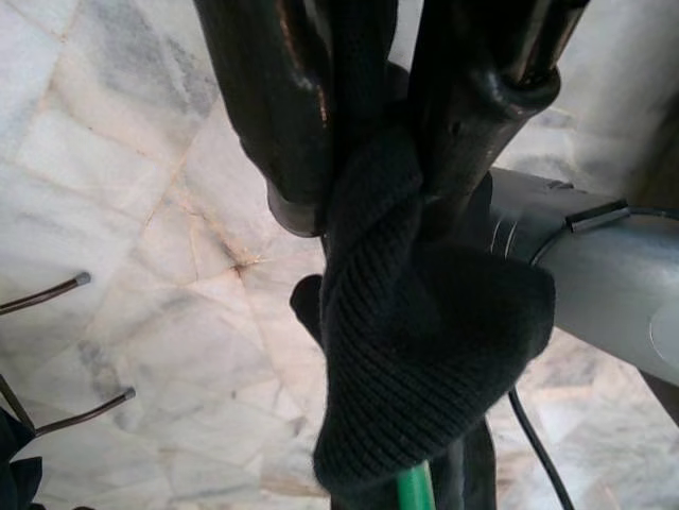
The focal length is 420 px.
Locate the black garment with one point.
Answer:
(424,351)

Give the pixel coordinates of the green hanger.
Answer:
[413,489]

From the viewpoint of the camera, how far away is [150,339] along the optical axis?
3.588 feet

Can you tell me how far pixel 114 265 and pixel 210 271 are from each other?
8.29 inches

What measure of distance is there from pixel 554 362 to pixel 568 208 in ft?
3.611

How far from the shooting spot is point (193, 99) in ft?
2.525

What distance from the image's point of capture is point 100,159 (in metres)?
0.813

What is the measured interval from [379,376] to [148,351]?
1.191m

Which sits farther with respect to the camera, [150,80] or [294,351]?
[294,351]

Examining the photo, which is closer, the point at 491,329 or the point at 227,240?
the point at 491,329

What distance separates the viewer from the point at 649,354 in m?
0.214

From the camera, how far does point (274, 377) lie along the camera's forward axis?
1.212 metres

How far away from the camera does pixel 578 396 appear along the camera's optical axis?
1288 millimetres

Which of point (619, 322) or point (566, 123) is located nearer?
point (619, 322)

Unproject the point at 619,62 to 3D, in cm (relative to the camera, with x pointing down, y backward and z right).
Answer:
(-38.8, -81.1, 54.4)

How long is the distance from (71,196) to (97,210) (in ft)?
0.173

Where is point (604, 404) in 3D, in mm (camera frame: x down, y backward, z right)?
(443, -1317, 836)

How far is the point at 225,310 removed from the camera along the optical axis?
105.5 cm

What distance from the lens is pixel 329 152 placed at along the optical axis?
6.5 centimetres
